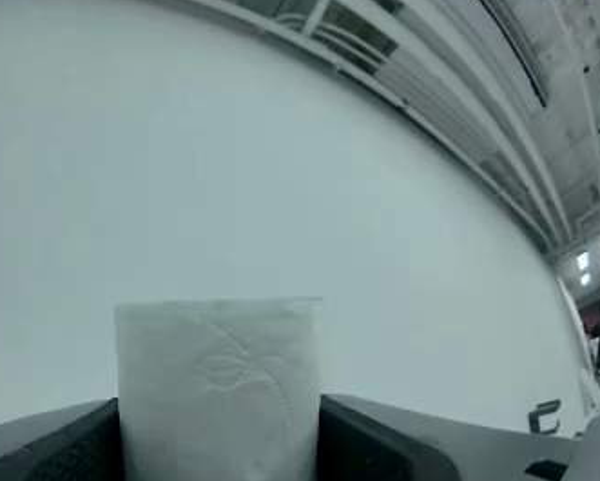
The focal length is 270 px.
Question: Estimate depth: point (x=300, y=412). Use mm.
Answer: 90

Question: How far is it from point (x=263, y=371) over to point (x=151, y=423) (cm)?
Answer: 4.4

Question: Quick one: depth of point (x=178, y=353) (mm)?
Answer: 79

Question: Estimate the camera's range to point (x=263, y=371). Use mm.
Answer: 85

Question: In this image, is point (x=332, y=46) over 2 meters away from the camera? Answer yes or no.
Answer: no

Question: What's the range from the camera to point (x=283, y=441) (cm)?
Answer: 8.4

